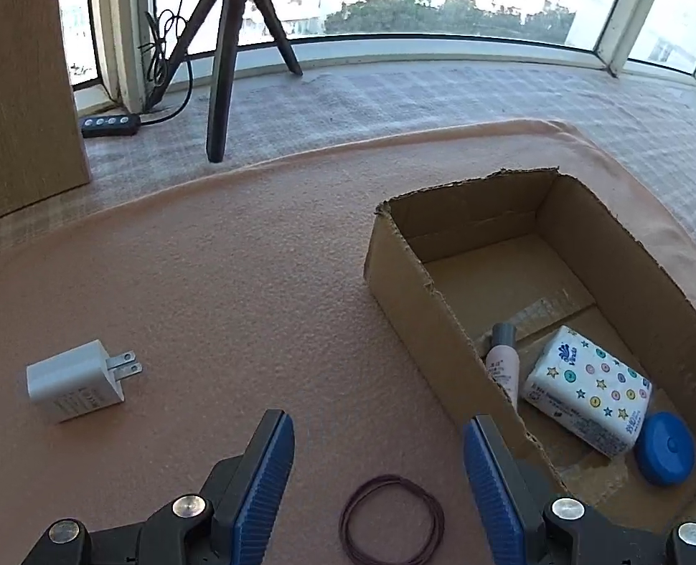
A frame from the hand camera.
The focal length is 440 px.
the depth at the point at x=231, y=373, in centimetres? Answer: ~23.7 cm
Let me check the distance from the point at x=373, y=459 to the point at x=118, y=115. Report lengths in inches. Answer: ~15.4 in
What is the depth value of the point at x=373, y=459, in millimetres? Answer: ~215 mm
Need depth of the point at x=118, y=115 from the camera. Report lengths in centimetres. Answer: ~37.8 cm
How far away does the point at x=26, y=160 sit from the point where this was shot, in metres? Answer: ~0.284 m
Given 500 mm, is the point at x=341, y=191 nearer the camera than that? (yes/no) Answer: Yes
